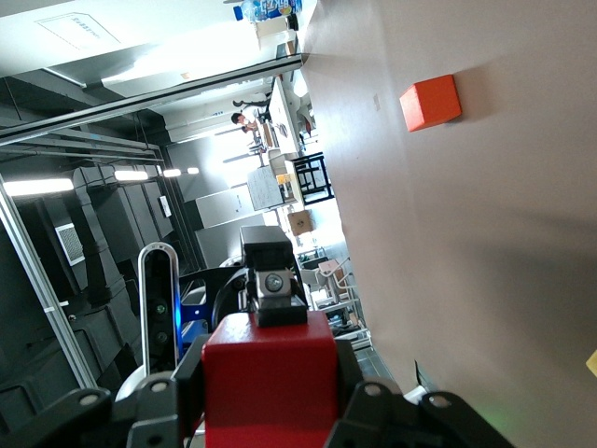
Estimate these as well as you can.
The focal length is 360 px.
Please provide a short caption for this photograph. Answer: Sideways robot-camera view of a workspace
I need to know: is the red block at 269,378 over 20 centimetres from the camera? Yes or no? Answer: No
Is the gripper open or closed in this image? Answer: The state of the gripper cannot be determined with certainty from this view.
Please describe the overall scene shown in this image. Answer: The image shows an indoor workspace turned on its side, with a plain, light greyish-brown surface filling the right side and an orange-red block resting on it. Black mechanical parts and a large red object occupy the bottom of the frame, and a small piece of something yellow is visible at the right edge. The background contains tables, brown boxes, a person, ceiling lights and dark overhead ductwork.
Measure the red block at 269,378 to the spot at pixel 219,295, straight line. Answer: 12.6 centimetres
